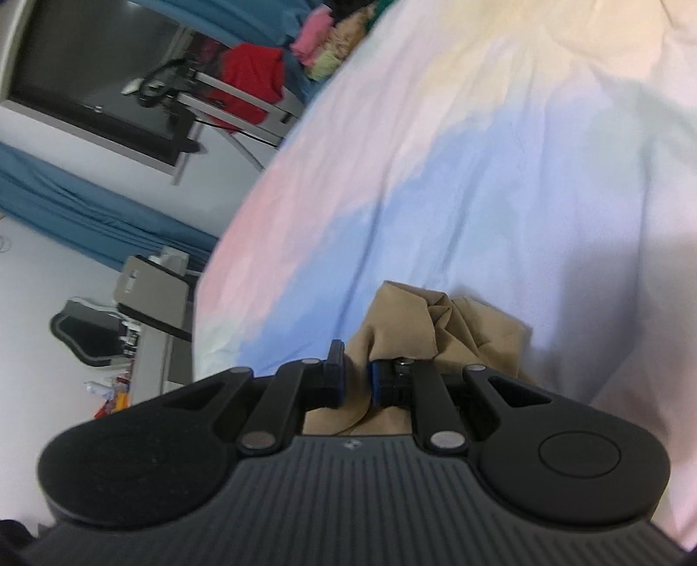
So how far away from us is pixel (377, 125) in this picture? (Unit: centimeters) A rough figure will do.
Approx. 30 cm
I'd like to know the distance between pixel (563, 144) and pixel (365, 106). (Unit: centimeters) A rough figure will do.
Approx. 25 cm
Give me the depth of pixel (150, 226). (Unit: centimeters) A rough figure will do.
Approx. 160 cm
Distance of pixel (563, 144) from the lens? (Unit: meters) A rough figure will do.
Approx. 0.14 m
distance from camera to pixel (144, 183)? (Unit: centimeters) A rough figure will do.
Approx. 151 cm
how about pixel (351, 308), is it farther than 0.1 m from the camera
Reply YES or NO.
YES
